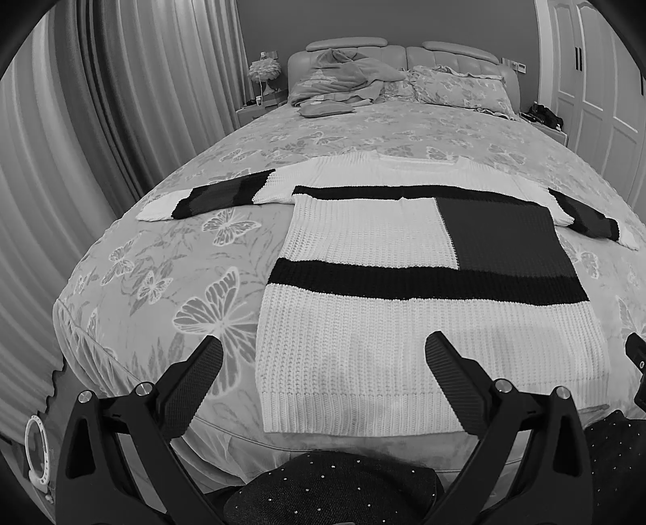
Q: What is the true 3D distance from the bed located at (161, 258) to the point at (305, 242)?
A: Just about 248 mm.
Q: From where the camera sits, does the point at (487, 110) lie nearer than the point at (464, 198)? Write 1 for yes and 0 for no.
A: 0
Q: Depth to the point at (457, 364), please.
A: Looks like 79 mm.
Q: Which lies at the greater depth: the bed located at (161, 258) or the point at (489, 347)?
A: The bed located at (161, 258) is farther.
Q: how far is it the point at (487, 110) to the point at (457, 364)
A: approx 1613 mm
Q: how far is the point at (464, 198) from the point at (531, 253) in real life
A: approx 150 mm
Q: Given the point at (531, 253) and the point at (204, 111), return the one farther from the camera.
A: The point at (204, 111) is further.
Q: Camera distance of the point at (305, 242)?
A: About 320 mm.
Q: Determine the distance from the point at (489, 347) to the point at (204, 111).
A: They're about 1997 mm apart.
